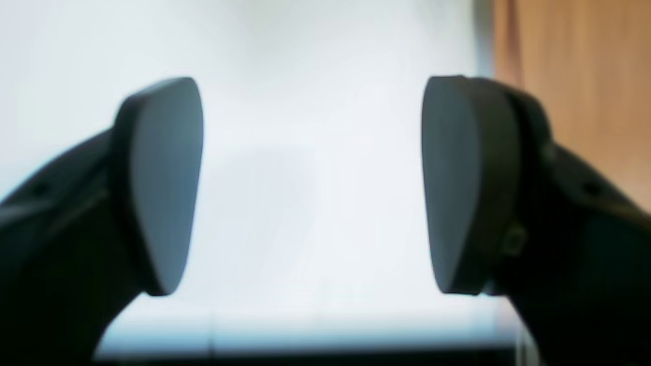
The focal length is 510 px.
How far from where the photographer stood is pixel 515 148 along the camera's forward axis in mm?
81

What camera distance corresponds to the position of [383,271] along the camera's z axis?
16.7 cm

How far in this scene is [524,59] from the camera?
0.517 feet

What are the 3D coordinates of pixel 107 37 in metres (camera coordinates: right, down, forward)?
(-0.071, -0.047, 0.161)

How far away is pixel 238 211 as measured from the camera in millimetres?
167

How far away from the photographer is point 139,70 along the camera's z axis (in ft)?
0.532

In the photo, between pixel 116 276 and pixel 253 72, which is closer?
pixel 116 276

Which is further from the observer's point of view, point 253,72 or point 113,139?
point 253,72

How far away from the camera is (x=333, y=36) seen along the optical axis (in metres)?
0.158

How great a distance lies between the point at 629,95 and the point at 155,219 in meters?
0.147

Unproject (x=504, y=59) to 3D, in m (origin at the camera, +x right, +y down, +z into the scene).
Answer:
(0.056, -0.039, 0.158)

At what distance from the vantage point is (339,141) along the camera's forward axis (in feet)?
0.533

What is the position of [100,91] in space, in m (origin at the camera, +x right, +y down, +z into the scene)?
(-0.073, -0.030, 0.164)

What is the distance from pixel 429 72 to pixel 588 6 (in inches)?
2.12

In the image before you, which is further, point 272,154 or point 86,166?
point 272,154

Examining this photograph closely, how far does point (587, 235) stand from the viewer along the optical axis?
7.4 cm

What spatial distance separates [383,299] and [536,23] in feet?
0.329

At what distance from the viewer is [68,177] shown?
0.262 ft

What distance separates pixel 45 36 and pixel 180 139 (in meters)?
0.095

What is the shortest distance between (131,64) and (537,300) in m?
0.137

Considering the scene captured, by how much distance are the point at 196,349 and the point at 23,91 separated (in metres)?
0.102
